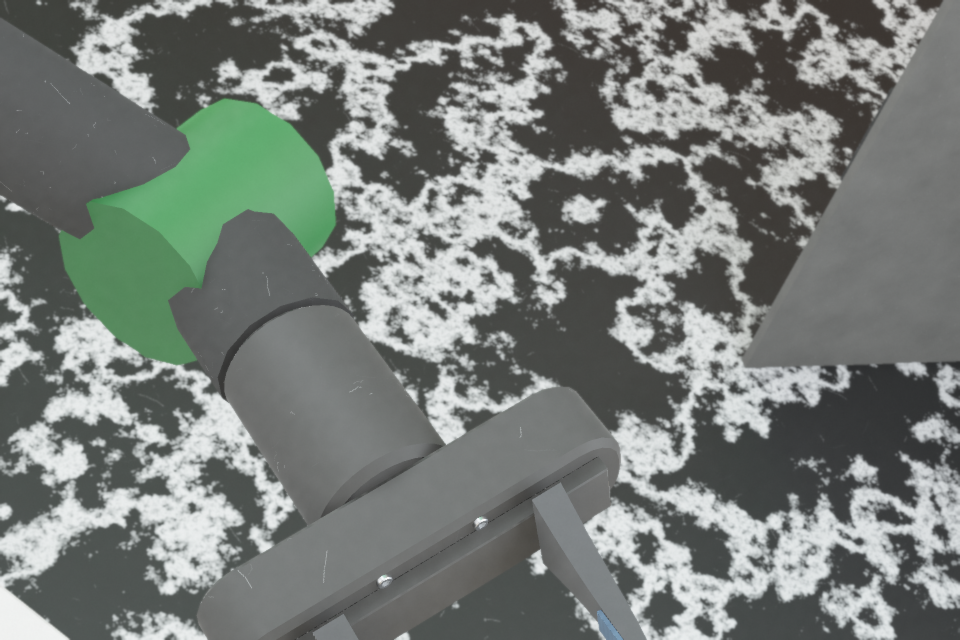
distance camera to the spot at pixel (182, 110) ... 2.04 metres.
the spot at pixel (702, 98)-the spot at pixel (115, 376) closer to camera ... The spot at pixel (115, 376).
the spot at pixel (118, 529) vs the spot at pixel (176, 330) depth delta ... 1.07 metres.
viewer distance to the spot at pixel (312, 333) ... 0.52 metres.
